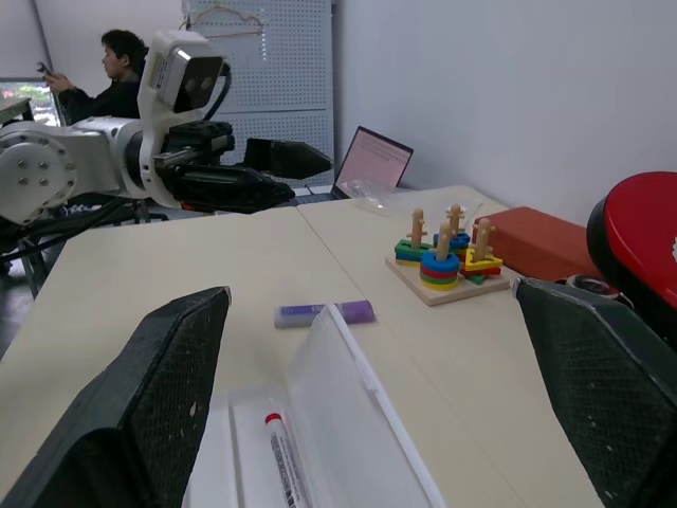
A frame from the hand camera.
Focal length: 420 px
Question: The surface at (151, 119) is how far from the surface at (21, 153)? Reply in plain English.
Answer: I'd say 0.089 meters.

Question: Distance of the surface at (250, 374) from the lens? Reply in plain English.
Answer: Looks like 0.405 meters.

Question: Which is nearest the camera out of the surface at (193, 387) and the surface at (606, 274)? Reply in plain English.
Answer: The surface at (193, 387), by the look of it.

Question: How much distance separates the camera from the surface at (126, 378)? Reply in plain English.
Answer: 0.063 meters.

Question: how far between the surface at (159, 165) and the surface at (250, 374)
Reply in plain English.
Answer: Roughly 0.215 meters in a straight line.

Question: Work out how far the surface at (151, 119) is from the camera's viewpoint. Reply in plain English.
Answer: Depth: 0.289 meters.

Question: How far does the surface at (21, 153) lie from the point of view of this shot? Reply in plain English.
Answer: Somewhere near 0.280 meters.

